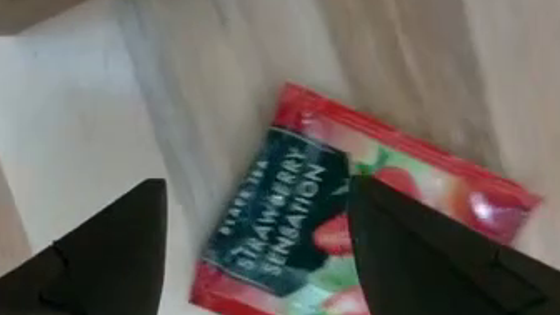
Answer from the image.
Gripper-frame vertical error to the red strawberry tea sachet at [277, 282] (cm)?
Move the gripper 3.7 cm down.
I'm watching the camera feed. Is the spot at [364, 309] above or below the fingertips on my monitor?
In the camera image, the spot at [364, 309] is below the fingertips.
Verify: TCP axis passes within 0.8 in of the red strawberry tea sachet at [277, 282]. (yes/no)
No
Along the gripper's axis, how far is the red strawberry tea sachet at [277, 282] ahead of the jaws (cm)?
About 2.4 cm, forward only.
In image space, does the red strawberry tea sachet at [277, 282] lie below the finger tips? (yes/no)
Yes.
